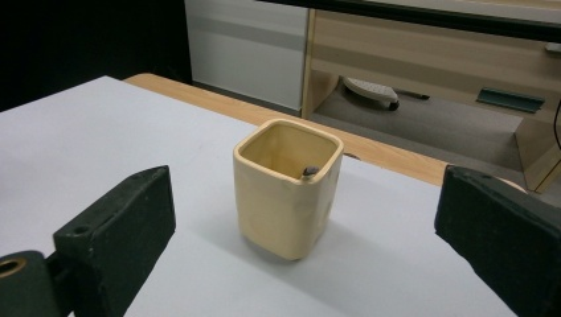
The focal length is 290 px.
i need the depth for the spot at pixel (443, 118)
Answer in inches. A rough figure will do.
Looks like 72 inches.
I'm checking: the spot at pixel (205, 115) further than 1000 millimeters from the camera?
no
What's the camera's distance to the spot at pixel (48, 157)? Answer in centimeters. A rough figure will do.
It's roughly 40 centimeters from the lens.
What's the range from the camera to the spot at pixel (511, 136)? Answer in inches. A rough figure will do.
It's about 65 inches away.
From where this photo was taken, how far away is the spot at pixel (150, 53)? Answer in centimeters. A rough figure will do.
153 centimeters.
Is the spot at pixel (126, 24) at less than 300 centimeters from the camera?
yes
